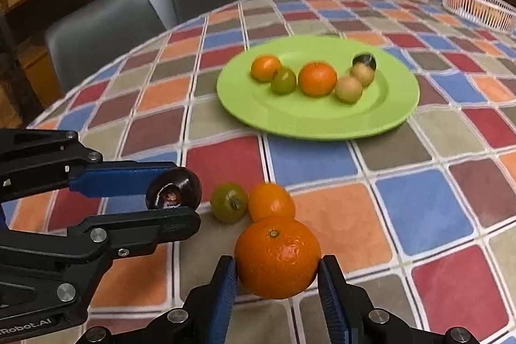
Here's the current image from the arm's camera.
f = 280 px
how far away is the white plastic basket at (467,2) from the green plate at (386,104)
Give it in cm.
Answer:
64.3 centimetres
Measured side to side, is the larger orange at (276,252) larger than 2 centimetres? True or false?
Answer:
true
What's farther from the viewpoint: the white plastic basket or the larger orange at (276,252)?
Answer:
the white plastic basket
